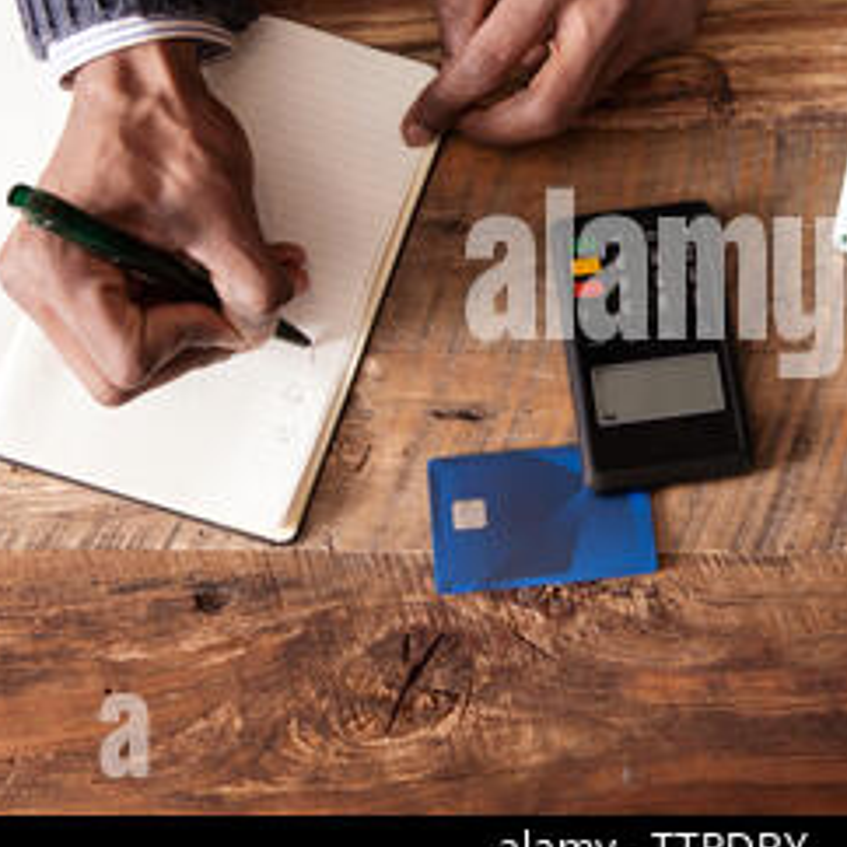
The blue credit card at pixel x=530, y=523 appears at a camera distance of seventy-three centimetres.
Between the blue credit card at pixel x=530, y=523 and the white shirt cuff at pixel x=134, y=36, the distance is twenty-four centimetres.
Along the camera's viewing axis, the white shirt cuff at pixel x=134, y=36 is seventy-one centimetres out.
Relative to the camera, the green pen at pixel x=127, y=253 sits at a depth of sixty-eight centimetres.
Measured from the camera, the surface at x=138, y=589 is seventy-two centimetres away.
